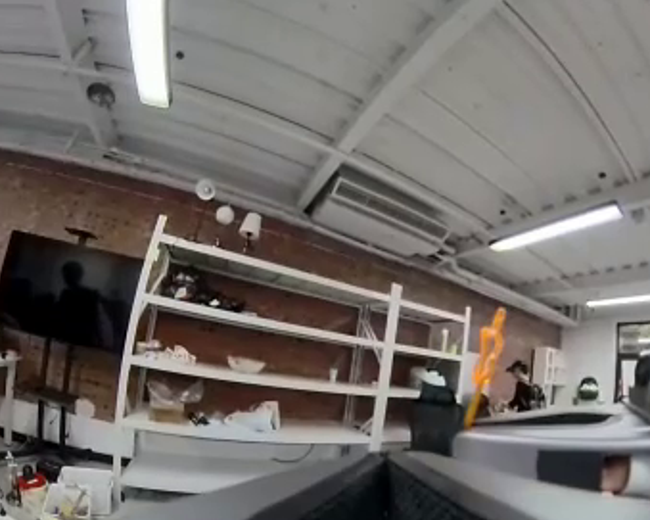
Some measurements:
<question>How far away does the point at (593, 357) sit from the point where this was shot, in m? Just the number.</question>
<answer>3.840</answer>
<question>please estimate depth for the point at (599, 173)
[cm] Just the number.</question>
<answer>160.8</answer>
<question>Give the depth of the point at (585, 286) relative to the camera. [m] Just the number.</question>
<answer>3.012</answer>
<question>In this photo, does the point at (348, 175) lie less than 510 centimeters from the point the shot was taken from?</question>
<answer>yep</answer>
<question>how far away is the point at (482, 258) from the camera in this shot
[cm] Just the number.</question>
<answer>349.9</answer>
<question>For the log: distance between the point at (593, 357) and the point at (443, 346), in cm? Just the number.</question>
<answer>416.0</answer>
